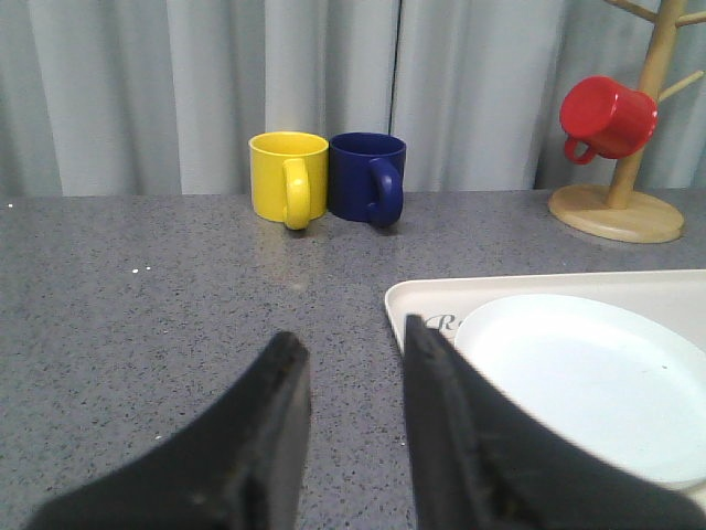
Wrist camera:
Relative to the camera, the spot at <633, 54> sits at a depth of 26.0 in.
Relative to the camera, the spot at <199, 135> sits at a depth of 25.3 in.
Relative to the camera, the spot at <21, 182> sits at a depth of 26.8 in.
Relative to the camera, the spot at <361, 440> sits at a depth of 13.3 in.
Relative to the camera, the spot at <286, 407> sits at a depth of 3.4 in.
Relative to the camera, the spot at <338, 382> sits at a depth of 15.0 in.
